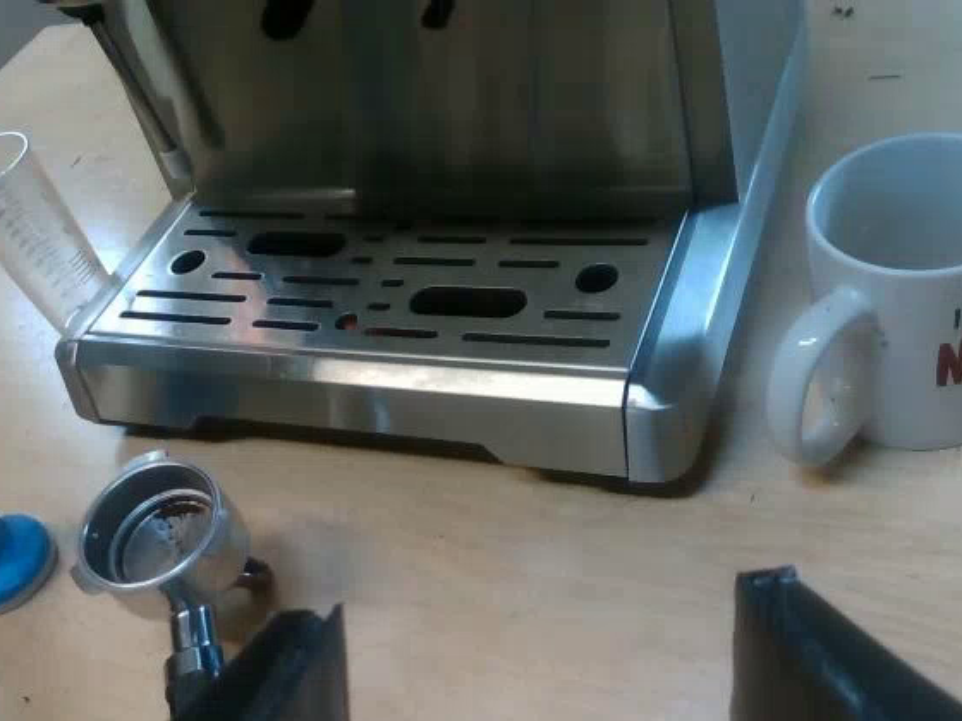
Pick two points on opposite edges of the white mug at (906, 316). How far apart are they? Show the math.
True span ≈ 12.2 cm
Edges: (887, 447), (934, 133)
Span in pixels = sqrt((934 - 887)^2 + (447 - 133)^2) = 317 px
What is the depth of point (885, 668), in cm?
9.3
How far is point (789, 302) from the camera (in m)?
0.494
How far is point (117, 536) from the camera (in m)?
0.428
